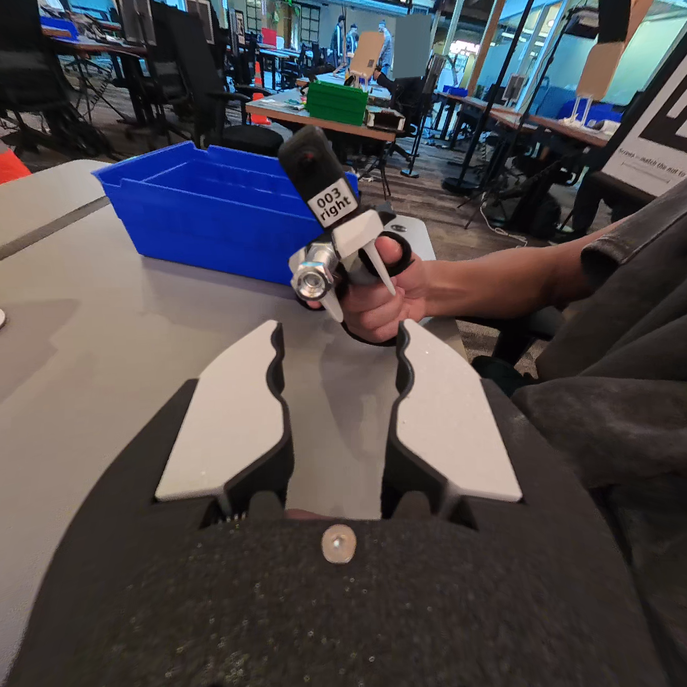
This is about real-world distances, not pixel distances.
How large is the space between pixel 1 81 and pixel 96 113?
2156mm

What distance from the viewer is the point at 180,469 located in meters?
0.064

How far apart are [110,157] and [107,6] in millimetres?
4093

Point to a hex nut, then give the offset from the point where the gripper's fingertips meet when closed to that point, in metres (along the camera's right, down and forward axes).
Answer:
[316, 264], offset (-0.012, -0.028, -0.004)

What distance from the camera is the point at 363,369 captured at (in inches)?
12.26

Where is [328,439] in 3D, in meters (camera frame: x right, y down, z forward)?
(-0.013, 0.083, 0.249)

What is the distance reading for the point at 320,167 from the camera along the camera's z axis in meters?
0.255

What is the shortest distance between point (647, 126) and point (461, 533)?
2.818 feet

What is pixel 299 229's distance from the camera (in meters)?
0.330

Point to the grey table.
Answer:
[111,334]

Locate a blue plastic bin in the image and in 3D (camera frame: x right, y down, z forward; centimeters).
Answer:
(208, 219), at (-15.8, -14.5, 33.8)

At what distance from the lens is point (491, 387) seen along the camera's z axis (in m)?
0.087

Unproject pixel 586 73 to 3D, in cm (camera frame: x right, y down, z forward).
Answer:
(147.1, -163.6, 174.4)

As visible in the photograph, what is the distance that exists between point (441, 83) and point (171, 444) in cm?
676.6

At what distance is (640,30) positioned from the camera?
3.570 metres

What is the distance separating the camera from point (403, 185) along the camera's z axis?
3.282 metres

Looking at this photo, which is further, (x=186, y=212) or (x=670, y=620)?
(x=186, y=212)

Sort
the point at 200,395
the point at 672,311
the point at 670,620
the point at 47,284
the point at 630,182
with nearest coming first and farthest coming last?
the point at 200,395 < the point at 670,620 < the point at 672,311 < the point at 47,284 < the point at 630,182

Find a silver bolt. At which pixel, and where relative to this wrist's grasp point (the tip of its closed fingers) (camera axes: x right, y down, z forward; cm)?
[313, 285], offset (-1.3, -1.8, -0.6)

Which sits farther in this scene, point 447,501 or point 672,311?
point 672,311

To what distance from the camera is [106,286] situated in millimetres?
346
